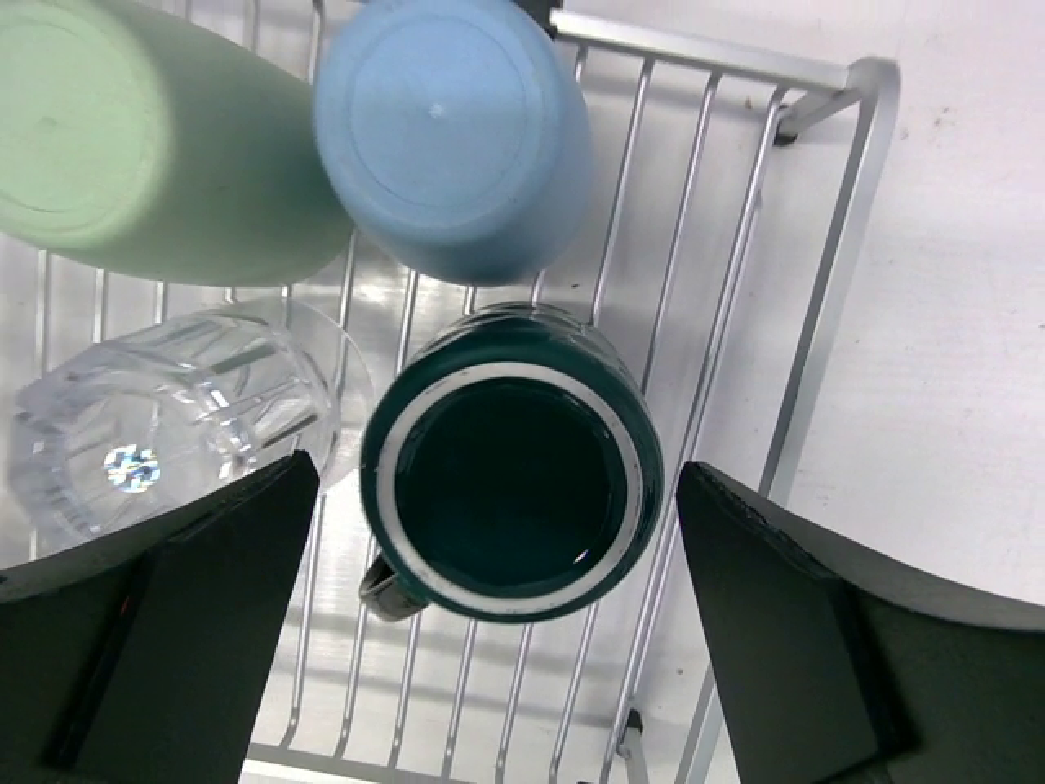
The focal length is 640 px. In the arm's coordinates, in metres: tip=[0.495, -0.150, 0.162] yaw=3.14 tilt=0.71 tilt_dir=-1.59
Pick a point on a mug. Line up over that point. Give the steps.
Mug: pixel (513, 466)
Spot straight below the gripper: (496, 454)
Error right in the image ~ 0.005 m
Error up in the image ~ -0.003 m
Image right, in the arm's axes = (cos(yaw), sin(yaw)) = (cos(3.14), sin(3.14)) = (-1.000, 0.002)
Image up, in the arm's axes = (-sin(yaw), cos(yaw)) = (-0.002, -1.000)
Move = error right * image right + error up * image up = 0.005 * (-1.000, 0.002) + (-0.003) * (-0.002, -1.000) = (-0.005, 0.003) m
Goal = tip + move = (0.495, -0.150) + (-0.005, 0.003) = (0.490, -0.147) m
Distance to move = sqrt((-0.005)**2 + 0.003**2) = 0.006 m
Lined up already (within 0.02 m)? 0.006 < 0.02, so yes
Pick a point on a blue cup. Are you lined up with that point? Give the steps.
Blue cup: pixel (454, 131)
Spot straight below the gripper: (496, 454)
Error right in the image ~ -0.008 m
Error up in the image ~ 0.073 m
Image right, in the arm's axes = (cos(yaw), sin(yaw)) = (cos(3.14), sin(3.14)) = (-1.000, 0.002)
Image up, in the arm's axes = (-sin(yaw), cos(yaw)) = (-0.002, -1.000)
Move = error right * image right + error up * image up = -0.008 * (-1.000, 0.002) + 0.073 * (-0.002, -1.000) = (0.008, -0.073) m
Goal = tip + move = (0.495, -0.150) + (0.008, -0.073) = (0.503, -0.223) m
Distance to move = sqrt(0.008**2 + (-0.073)**2) = 0.073 m
Lined up (within 0.02 m)? 0.073 >= 0.02, so no
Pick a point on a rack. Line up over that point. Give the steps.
Rack: pixel (314, 719)
Spot straight below the gripper: (496, 454)
Error right in the image ~ -0.099 m
Error up in the image ~ -0.183 m
Image right, in the arm's axes = (cos(yaw), sin(yaw)) = (cos(3.14), sin(3.14)) = (-1.000, 0.002)
Image up, in the arm's axes = (-sin(yaw), cos(yaw)) = (-0.002, -1.000)
Move = error right * image right + error up * image up = -0.099 * (-1.000, 0.002) + (-0.183) * (-0.002, -1.000) = (0.099, 0.183) m
Goal = tip + move = (0.495, -0.150) + (0.099, 0.183) = (0.594, 0.033) m
Distance to move = sqrt(0.099**2 + 0.183**2) = 0.208 m
Lined up already (within 0.02 m)? 0.208 >= 0.02, so no
